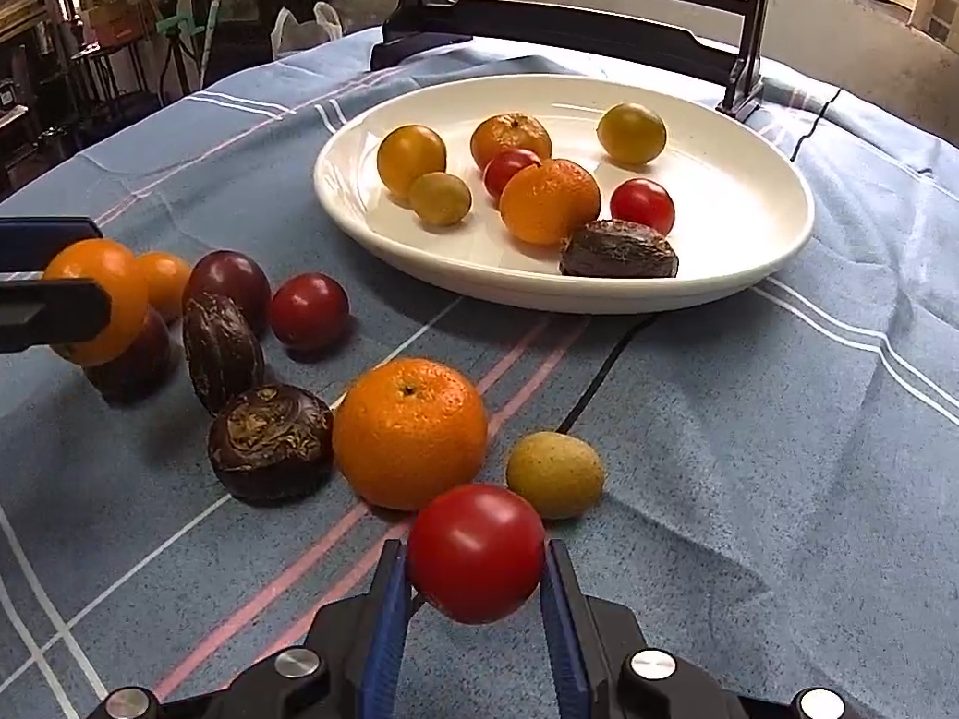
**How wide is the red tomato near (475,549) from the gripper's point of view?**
28 mm

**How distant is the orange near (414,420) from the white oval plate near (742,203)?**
230 mm

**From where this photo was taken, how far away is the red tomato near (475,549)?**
109 mm

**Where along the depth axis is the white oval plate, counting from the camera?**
268 mm

